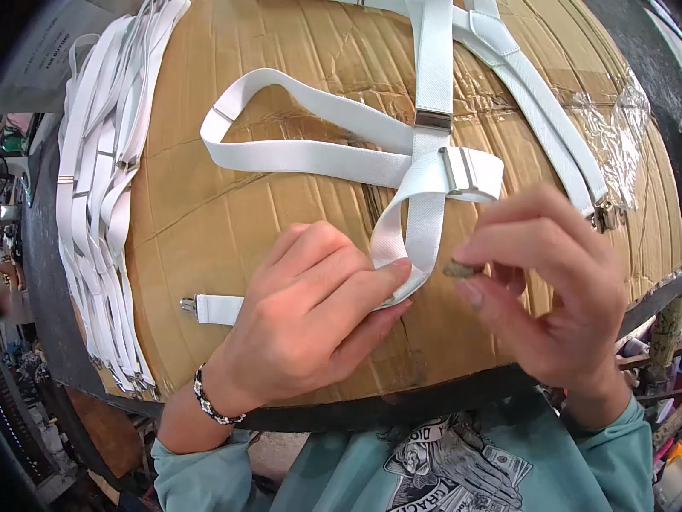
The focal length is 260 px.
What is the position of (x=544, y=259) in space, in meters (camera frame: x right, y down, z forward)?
(0.075, 0.001, 0.075)

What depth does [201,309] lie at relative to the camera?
0.682ft

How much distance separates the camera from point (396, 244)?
163 mm

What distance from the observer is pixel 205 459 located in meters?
0.18

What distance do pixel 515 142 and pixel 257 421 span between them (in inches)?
14.23

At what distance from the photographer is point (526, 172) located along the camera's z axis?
6.27 inches

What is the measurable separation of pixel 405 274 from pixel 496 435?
239mm

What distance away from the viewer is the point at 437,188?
12.0 centimetres

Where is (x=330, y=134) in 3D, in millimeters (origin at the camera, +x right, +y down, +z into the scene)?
(-9, -94, 189)

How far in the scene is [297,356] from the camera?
0.11 meters

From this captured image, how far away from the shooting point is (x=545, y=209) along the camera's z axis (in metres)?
0.09

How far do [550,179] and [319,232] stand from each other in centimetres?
18.5

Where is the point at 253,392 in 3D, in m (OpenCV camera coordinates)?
(-0.058, 0.086, 0.145)

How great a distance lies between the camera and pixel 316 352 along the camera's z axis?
11.2 cm

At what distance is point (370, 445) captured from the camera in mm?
217
